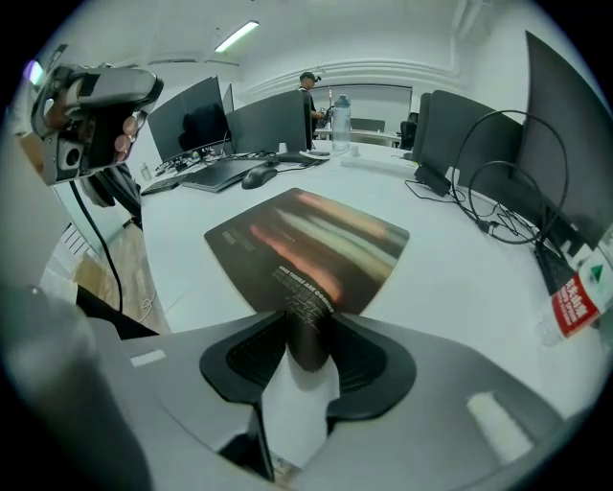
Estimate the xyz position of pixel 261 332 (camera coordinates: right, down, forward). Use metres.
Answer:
(-0.025, 0.049, 0.069)

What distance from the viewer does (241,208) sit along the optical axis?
255 mm

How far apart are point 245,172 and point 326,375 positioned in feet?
1.510

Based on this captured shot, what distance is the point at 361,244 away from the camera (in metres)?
0.171

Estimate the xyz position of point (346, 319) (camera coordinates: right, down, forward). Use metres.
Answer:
(0.024, 0.049, 0.083)

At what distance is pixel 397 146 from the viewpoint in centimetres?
207.7

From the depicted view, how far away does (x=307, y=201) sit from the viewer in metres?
0.252

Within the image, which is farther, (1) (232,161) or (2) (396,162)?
(1) (232,161)

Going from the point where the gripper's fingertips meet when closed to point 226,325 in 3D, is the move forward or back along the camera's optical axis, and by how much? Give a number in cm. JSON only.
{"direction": "back", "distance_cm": 4.0}

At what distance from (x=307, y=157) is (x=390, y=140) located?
2.646 m

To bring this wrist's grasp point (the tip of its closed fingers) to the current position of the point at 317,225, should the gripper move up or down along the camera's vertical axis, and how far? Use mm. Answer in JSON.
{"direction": "up", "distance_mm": 76}

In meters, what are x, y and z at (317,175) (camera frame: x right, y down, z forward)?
(0.025, -0.172, 0.355)

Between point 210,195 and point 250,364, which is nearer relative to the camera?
point 250,364

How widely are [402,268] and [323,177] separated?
282 millimetres

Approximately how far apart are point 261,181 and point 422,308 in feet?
1.235

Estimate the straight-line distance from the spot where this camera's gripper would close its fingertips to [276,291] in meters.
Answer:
0.035

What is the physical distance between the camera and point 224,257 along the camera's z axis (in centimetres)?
16.7

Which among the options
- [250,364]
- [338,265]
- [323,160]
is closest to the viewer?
[250,364]

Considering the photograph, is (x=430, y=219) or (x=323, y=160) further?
(x=323, y=160)

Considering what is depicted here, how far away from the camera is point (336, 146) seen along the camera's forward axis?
0.618 metres

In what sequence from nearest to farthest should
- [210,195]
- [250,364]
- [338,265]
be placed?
1. [250,364]
2. [338,265]
3. [210,195]

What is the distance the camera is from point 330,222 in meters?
0.206

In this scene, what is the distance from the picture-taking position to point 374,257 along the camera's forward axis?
6.07 inches

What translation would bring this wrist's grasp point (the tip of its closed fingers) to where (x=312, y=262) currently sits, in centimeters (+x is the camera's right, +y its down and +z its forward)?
(1.2, -3.1, 4.9)

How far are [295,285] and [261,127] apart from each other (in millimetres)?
706

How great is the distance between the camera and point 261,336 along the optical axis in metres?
0.068

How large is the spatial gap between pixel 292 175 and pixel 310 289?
32.6 centimetres
